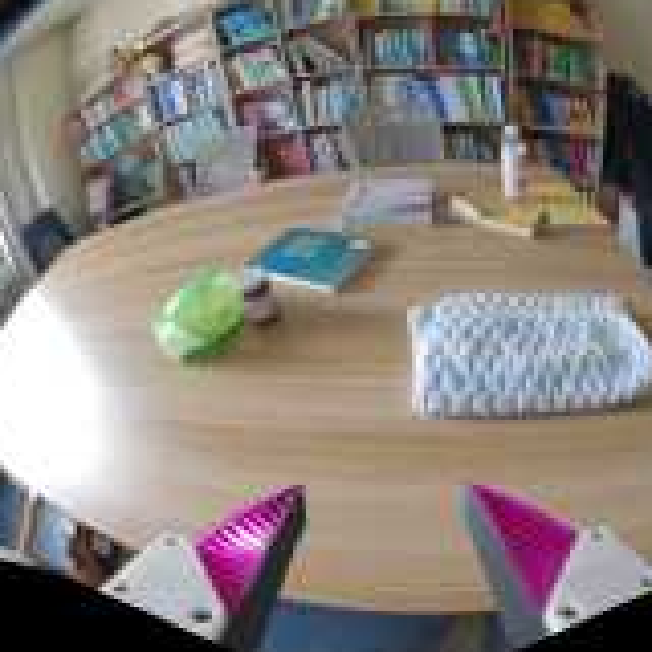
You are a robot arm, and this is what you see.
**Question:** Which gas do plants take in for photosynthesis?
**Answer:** Plants take in carbon dioxide for photosynthesis.

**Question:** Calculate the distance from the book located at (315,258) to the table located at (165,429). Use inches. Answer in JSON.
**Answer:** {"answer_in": 17}

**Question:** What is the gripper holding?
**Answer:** Nothing; it's empty.

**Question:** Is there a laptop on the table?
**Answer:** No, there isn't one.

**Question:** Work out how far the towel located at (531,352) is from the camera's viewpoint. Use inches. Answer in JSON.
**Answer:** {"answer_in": 16}

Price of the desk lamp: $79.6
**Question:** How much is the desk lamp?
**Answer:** The desk lamp costs $79.6.

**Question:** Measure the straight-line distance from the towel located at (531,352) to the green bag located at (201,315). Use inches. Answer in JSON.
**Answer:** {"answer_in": 20}

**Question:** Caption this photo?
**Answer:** An open gripper faces a wooden table scattered with various items in a room lined with bookshelves.

